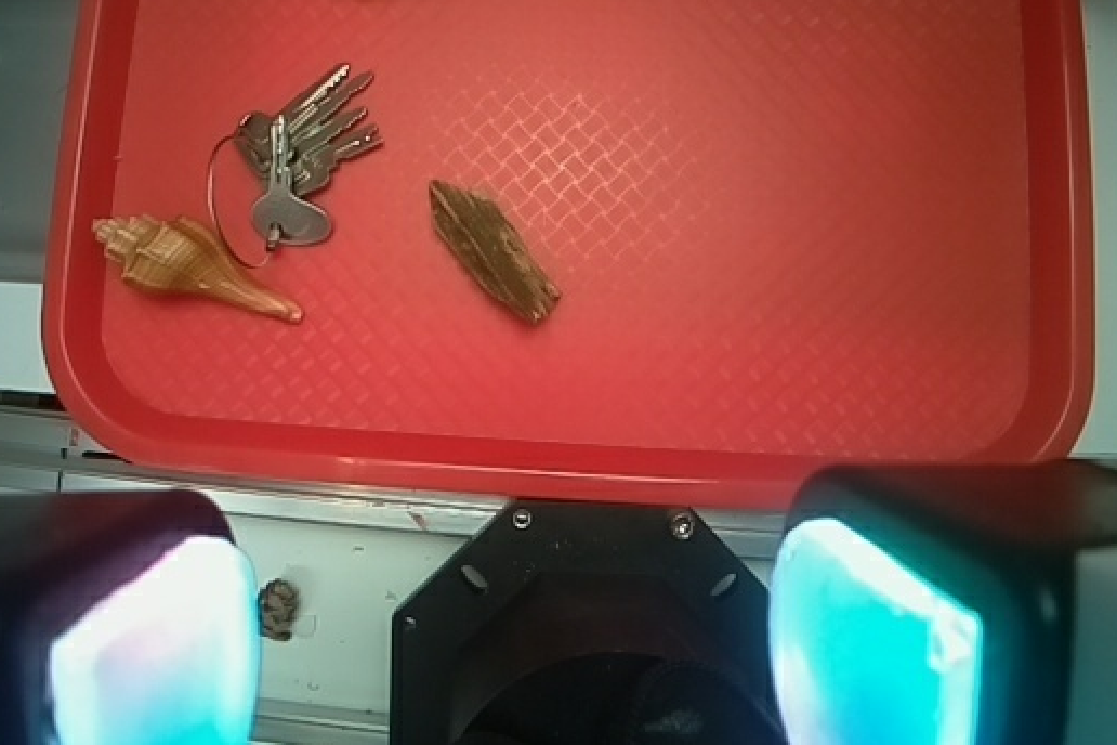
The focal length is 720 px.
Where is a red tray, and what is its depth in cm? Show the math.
Location: (806, 72)
Endpoints: (71, 103), (1087, 152)
Size in the image = sqrt((1087 - 71)^2 + (152 - 103)^2) = 1017 px
True size: about 42.0 cm
Depth = focal length * true size / size in the image = 720 * 42.0 / 1017 = 29.7 cm
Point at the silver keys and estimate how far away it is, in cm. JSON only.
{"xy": [297, 150], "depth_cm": 29.2}
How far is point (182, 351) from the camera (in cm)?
29.4
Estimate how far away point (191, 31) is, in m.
0.307
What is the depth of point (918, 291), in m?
0.282
